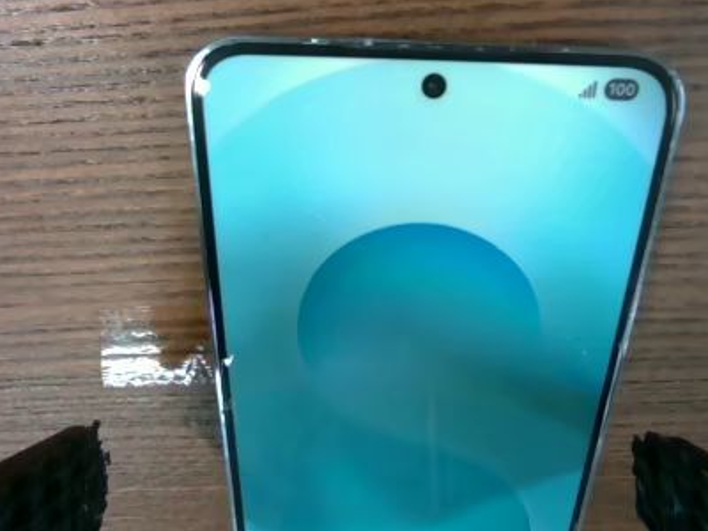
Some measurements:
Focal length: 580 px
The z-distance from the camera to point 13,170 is 0.10 m.
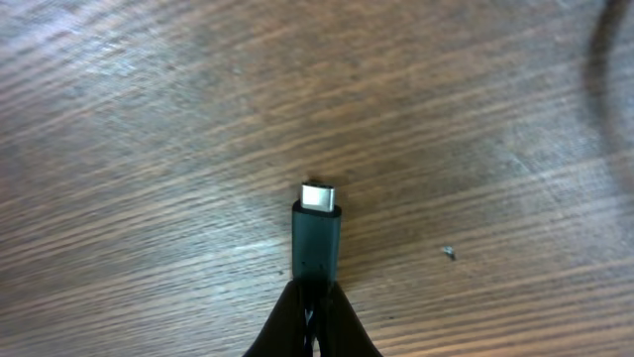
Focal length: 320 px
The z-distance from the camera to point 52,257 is 0.10 m.
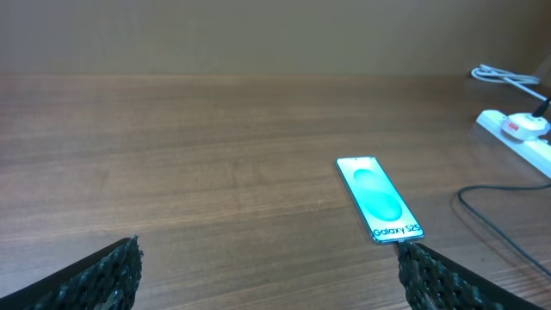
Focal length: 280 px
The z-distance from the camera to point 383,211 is 0.37 m.
